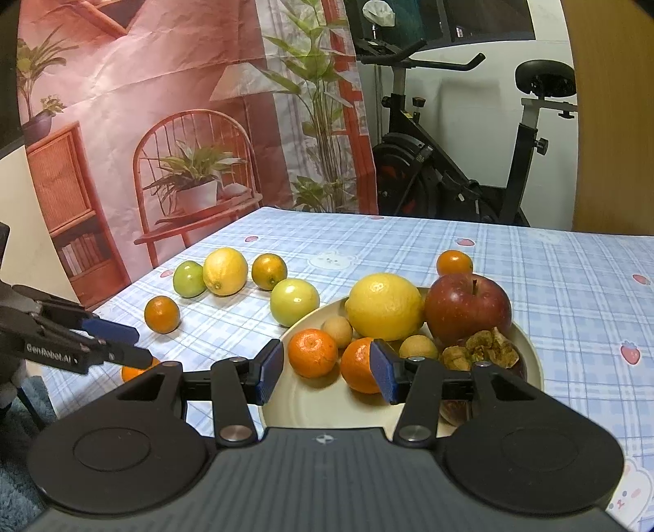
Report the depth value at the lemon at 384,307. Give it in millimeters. Approximately 220 mm.
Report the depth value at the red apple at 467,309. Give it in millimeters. Approximately 184 mm.
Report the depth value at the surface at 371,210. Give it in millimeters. Approximately 1279 mm.
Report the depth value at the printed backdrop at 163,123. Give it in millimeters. Approximately 744 mm.
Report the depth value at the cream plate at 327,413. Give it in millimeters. Approximately 183 mm.
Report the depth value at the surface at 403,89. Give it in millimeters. Approximately 1059 mm.
